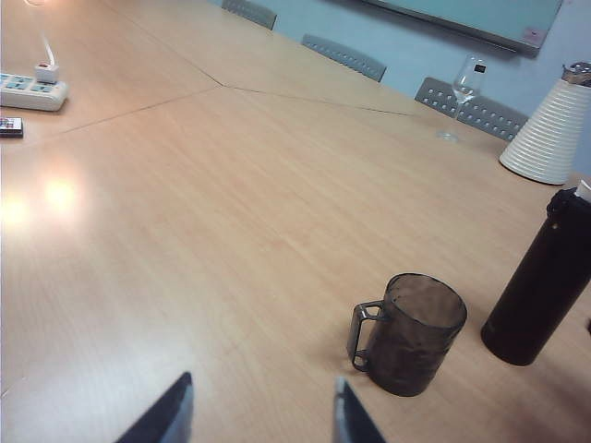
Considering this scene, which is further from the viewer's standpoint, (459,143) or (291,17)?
(291,17)

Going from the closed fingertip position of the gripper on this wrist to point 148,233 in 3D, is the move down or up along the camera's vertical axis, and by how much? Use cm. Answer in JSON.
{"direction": "up", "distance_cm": 7.1}

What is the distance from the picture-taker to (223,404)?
37.0 cm

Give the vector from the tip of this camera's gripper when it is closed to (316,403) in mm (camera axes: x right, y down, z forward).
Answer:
(32, 83, 170)

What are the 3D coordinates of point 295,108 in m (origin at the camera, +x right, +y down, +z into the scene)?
(-0.016, -0.312, 1.134)

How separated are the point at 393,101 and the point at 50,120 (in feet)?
3.312

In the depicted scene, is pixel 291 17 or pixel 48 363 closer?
pixel 48 363

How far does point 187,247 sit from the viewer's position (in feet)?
1.791

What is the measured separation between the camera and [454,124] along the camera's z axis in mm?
1306

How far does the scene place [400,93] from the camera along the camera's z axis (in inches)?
58.75

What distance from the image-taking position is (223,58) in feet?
4.609

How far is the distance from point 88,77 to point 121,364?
856 millimetres

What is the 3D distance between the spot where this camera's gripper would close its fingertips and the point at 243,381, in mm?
189

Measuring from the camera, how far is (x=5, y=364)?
36.2cm

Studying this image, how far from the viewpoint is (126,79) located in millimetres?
1045

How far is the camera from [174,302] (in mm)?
461

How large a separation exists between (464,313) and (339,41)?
9.382 feet

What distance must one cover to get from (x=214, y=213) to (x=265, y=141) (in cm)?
32.2

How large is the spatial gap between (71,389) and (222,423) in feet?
0.429

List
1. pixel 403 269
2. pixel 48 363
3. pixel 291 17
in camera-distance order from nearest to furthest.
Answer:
1. pixel 48 363
2. pixel 403 269
3. pixel 291 17

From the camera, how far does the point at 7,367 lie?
14.16 inches

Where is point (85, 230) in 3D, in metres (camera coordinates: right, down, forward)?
(-0.276, 0.009, 0.535)

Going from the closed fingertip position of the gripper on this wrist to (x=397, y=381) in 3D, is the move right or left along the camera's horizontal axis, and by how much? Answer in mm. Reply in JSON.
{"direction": "right", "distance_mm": 111}

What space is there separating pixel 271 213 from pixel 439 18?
216.6 centimetres

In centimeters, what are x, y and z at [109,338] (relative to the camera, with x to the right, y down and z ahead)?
(-18.6, 11.1, 40.6)

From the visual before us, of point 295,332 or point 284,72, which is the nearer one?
point 295,332

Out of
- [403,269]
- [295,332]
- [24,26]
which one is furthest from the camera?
[24,26]
